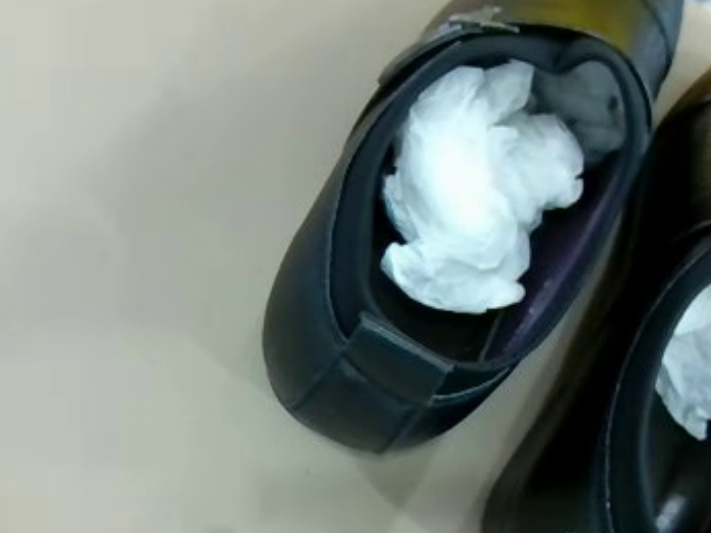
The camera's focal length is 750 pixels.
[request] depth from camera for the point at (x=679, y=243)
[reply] 22.0 cm
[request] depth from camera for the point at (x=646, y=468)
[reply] 17.9 cm
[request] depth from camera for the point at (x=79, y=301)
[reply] 25.2 cm
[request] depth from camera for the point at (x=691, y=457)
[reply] 23.4 cm
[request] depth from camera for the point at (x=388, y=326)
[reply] 18.5 cm
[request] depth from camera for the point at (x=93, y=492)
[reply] 23.7 cm
